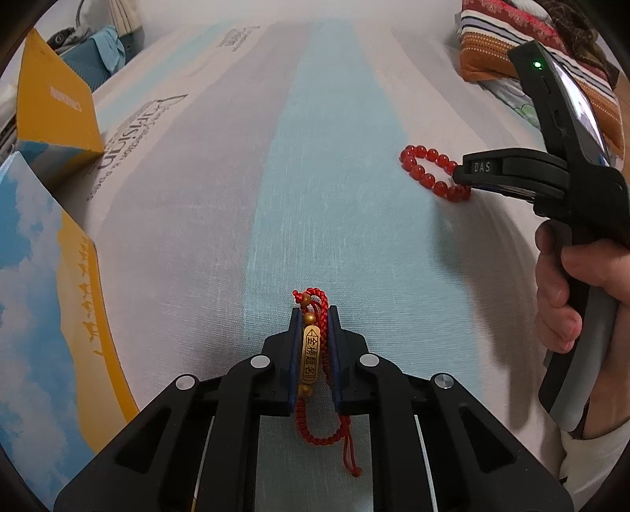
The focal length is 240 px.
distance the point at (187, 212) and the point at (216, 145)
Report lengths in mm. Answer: roughly 90 millimeters
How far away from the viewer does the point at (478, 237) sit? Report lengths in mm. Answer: roughly 172 millimeters
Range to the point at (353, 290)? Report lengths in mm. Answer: roughly 144 millimeters
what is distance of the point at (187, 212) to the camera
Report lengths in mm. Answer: roughly 168 millimeters
